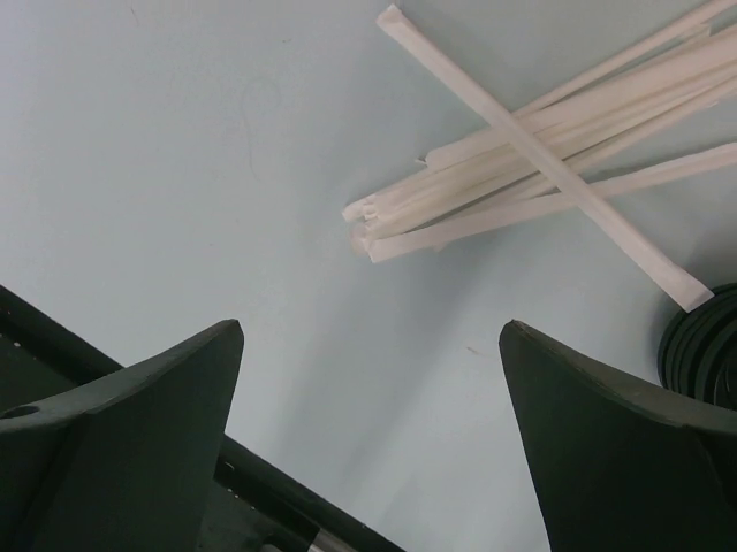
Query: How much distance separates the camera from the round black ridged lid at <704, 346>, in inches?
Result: ~8.7 in
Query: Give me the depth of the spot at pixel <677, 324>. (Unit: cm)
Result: ~24.5 cm
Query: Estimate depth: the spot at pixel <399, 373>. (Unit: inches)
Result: ~12.3 in
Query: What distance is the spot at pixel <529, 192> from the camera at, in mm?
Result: ~263 mm
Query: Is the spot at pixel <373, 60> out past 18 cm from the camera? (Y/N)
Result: Y
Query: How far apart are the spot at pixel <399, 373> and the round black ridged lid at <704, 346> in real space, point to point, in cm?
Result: ~17.6 cm
